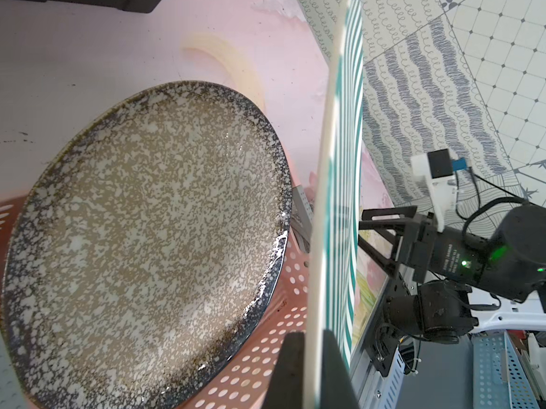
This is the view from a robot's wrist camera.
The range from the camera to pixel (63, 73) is 32 centimeters.
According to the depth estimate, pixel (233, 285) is 36 centimeters from the camera.
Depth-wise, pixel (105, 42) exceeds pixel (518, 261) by 7 centimeters.
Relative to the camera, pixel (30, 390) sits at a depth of 22 centimeters.
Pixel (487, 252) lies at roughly 33 centimeters from the camera.
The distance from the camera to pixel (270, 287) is 39 centimeters.
